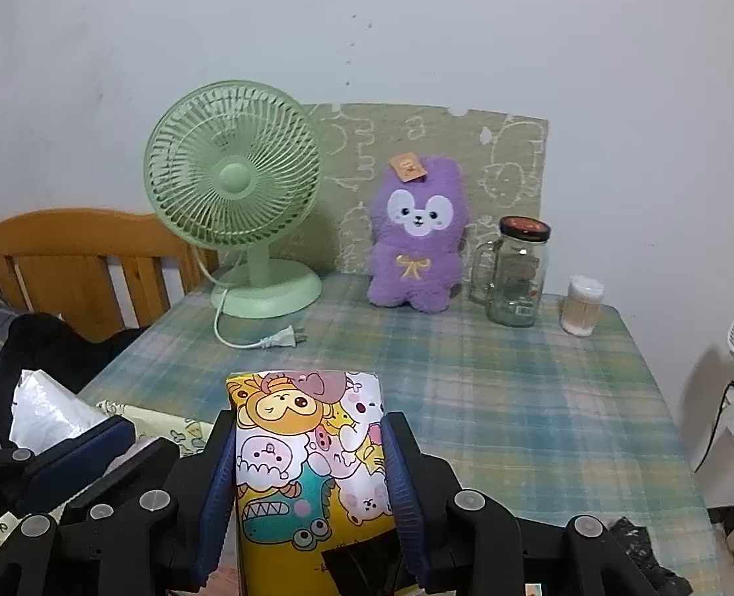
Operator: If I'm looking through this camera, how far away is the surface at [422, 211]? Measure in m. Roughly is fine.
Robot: 0.55 metres.
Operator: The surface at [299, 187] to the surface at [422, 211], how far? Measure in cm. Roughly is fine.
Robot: 18 centimetres.
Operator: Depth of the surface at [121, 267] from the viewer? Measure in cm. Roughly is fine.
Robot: 78 centimetres.
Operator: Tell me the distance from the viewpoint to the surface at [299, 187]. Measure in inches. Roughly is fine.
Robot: 19 inches.
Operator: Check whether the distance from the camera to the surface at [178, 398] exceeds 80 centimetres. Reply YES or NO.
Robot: NO.
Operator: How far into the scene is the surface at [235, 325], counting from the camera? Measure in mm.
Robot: 546 millimetres.
